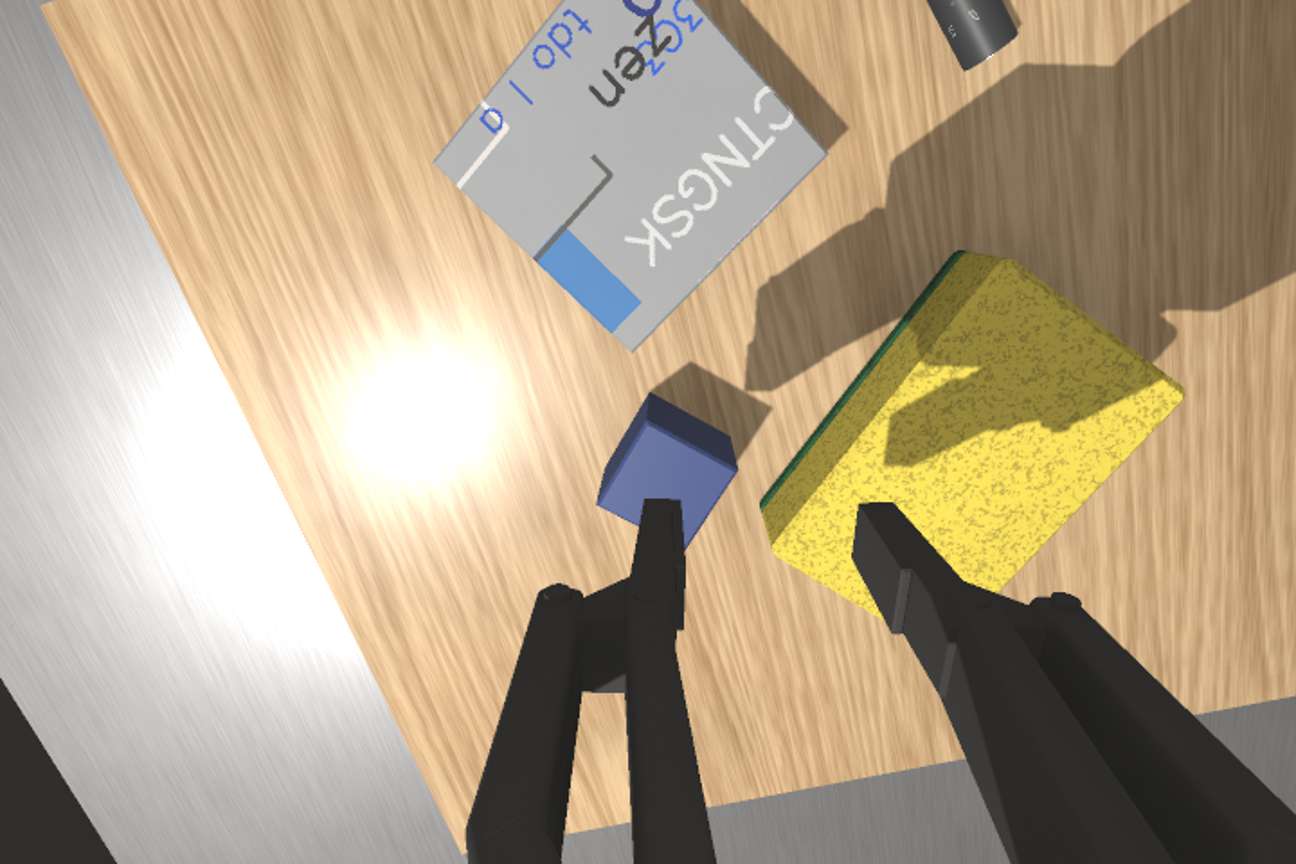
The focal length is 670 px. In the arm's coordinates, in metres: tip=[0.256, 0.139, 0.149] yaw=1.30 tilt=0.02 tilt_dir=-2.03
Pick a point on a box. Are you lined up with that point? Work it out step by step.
Box: pixel (630, 155)
Spot straight below the gripper: (739, 435)
Error right in the picture ≈ -0.035 m
Error up in the picture ≈ 0.083 m
Picture right, in the arm's axes = (cos(yaw), sin(yaw)) = (cos(1.30), sin(1.30)) = (0.267, 0.964)
Picture up, in the arm's axes = (-sin(yaw), cos(yaw)) = (-0.964, 0.267)
Move = error right * picture right + error up * picture up = -0.035 * (0.267, 0.964) + 0.083 * (-0.964, 0.267) = (-0.089, -0.012) m
Target = tip + move = (0.256, 0.139) + (-0.089, -0.012) = (0.167, 0.127) m
Distance to move = sqrt((-0.089)^2 + (-0.012)^2) = 0.090 m
Lined up (within 0.02 m)? 0.090 >= 0.02, so no
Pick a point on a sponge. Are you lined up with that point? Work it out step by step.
Sponge: pixel (969, 429)
Spot straight below the gripper: (739, 435)
Error right in the picture ≈ 0.058 m
Error up in the picture ≈ 0.015 m
Picture right, in the arm's axes = (cos(yaw), sin(yaw)) = (cos(1.30), sin(1.30)) = (0.267, 0.964)
Picture up, in the arm's axes = (-sin(yaw), cos(yaw)) = (-0.964, 0.267)
Move = error right * picture right + error up * picture up = 0.058 * (0.267, 0.964) + 0.015 * (-0.964, 0.267) = (0.001, 0.060) m
Target = tip + move = (0.256, 0.139) + (0.001, 0.060) = (0.257, 0.199) m
Distance to move = sqrt(0.001^2 + 0.060^2) = 0.060 m
Lined up (within 0.02 m)? 0.060 >= 0.02, so no
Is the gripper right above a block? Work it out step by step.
Block: pixel (668, 465)
Spot straight below the gripper: (739, 435)
Error right in the picture ≈ -0.023 m
Error up in the picture ≈ 0.001 m
Picture right, in the arm's axes = (cos(yaw), sin(yaw)) = (cos(1.30), sin(1.30)) = (0.267, 0.964)
Picture up, in the arm's axes = (-sin(yaw), cos(yaw)) = (-0.964, 0.267)
Move = error right * picture right + error up * picture up = -0.023 * (0.267, 0.964) + 0.001 * (-0.964, 0.267) = (-0.007, -0.022) m
Target = tip + move = (0.256, 0.139) + (-0.007, -0.022) = (0.249, 0.117) m
Distance to move = sqrt((-0.007)^2 + (-0.022)^2) = 0.023 m
Lined up (within 0.02 m)? 0.023 >= 0.02, so no
